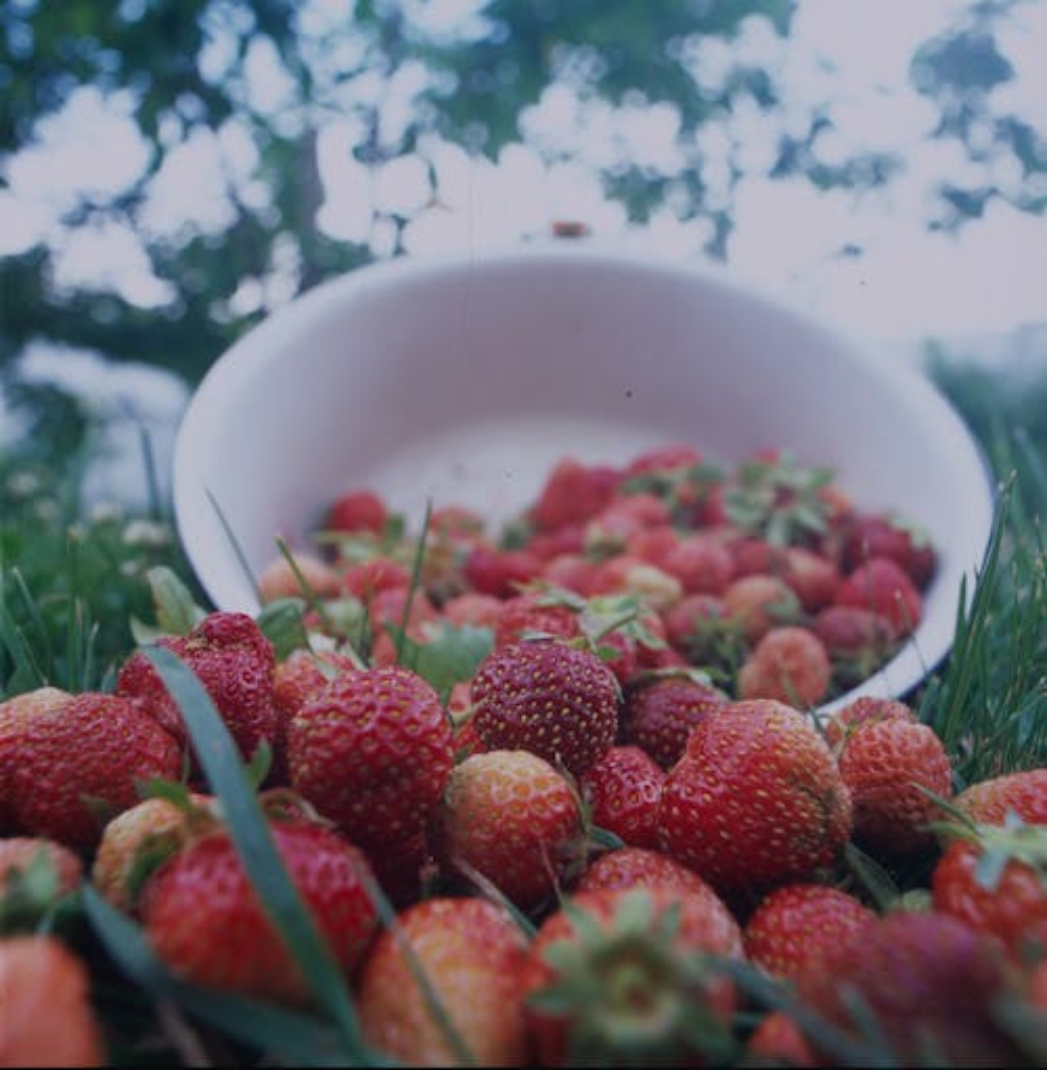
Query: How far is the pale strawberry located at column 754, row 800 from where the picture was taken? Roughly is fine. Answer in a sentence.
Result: The estimated depth of the pale strawberry located at column 754, row 800 from the camera is 269 millimeters.
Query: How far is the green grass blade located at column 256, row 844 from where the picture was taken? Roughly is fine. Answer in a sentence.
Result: The estimated depth of the green grass blade located at column 256, row 844 from the camera is 236 millimeters.
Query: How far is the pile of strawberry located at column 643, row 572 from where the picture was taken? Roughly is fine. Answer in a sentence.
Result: The estimated depth of the pile of strawberry located at column 643, row 572 from the camera is 439 millimeters.
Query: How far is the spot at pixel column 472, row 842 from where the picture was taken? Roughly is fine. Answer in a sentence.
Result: The estimated depth of the spot at pixel column 472, row 842 from the camera is 266 millimeters.
